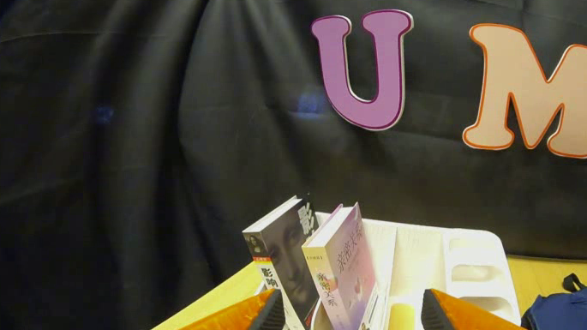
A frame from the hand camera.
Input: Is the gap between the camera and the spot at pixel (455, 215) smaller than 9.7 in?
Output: nope
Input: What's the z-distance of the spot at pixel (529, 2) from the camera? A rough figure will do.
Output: 32 cm
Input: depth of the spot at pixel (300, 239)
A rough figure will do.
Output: 39 cm
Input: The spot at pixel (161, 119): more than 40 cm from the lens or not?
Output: yep
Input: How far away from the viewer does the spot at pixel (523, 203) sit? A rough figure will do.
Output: 46 cm
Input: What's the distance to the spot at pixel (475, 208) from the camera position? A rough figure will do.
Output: 53 cm
